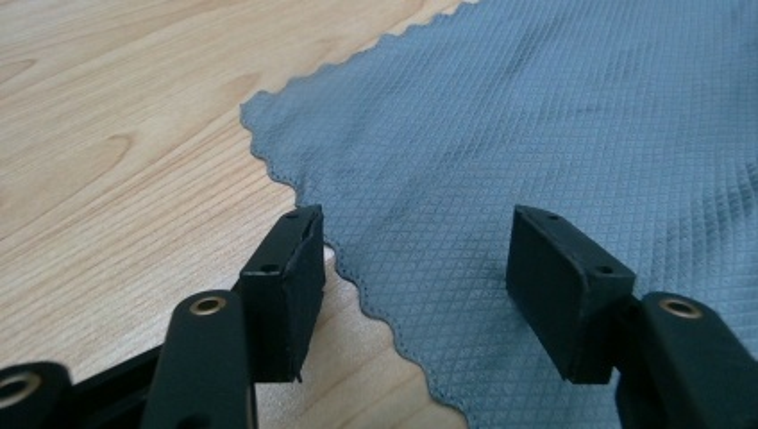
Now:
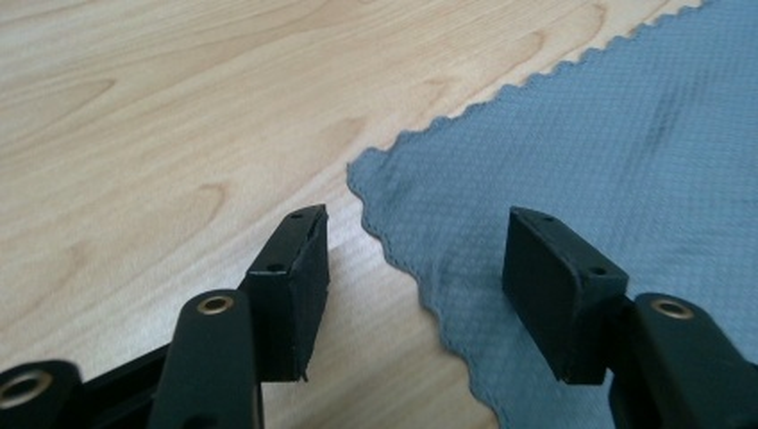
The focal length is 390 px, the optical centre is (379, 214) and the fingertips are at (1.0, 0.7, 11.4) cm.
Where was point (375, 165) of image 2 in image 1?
[266, 104]
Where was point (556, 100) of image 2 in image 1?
[432, 45]
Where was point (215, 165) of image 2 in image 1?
[125, 119]
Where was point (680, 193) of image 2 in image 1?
[532, 108]
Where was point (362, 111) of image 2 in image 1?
[258, 68]
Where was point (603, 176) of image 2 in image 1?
[467, 99]
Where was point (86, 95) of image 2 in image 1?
[9, 73]
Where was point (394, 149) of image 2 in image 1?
[282, 91]
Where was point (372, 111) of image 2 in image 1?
[268, 67]
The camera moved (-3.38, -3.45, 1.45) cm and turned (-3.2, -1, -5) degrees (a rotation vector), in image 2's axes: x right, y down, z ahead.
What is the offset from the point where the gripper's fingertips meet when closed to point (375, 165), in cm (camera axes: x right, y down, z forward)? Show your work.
Same point in image 1: (266, 104)
Lens distortion: small
Without the rotation = (266, 104) rotated by (3.2, 1, 5) degrees = (282, 71)
Shift in y = 71 - 165 = -94 px
Pixels from centre = 71 - 214 = -143 px
Depth = (focal length * move down - pixels from centre * move ahead) / shift = (390 * (-3.45) - (-143) * 1.45) / (-94) = (-1345.5 - (-207.35)) / (-94) = -1138.15 / (-94) = 12.1 cm
Right of the camera = (x - centre x) * depth / focal length = (375 - 379) * 12.1 / 390 = -0.1 cm
Down from the camera = (y - centre y) * depth / focal length = (165 - 214) * 12.1 / 390 = -1.5 cm
From the fingertips = (right, down, depth) - fingertips = (-0.1, -1.5, 12.1) - (1.0, 0.7, 11.4) = (-1.1, -2.2, 0.7) cm
Would the fingertips close on that exact spot? no
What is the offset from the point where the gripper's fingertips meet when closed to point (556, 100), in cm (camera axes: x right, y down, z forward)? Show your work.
Same point in image 1: (432, 45)
Lens distortion: small
Without the rotation = (432, 45) rotated by (3.2, 1, 5) degrees = (456, 24)
Shift in x = 456 - 556 = -100 px
Pixels from centre = 456 - 379 = 77 px
Depth = (focal length * move right - pixels from centre * move ahead) / shift = (390 * (-3.38) - 77 * 1.45) / (-100) = (-1318.2 - 111.65) / (-100) = -1429.85 / (-100) = 14.3 cm
Right of the camera = (x - centre x) * depth / focal length = (556 - 379) * 14.3 / 390 = 6.5 cm
Down from the camera = (y - centre y) * depth / focal length = (100 - 214) * 14.3 / 390 = -4.2 cm
From the fingertips = (right, down, depth) - fingertips = (6.5, -4.2, 14.3) - (1.0, 0.7, 11.4) = (5.5, -4.9, 2.9) cm
Would the fingertips close on that exact spot? no
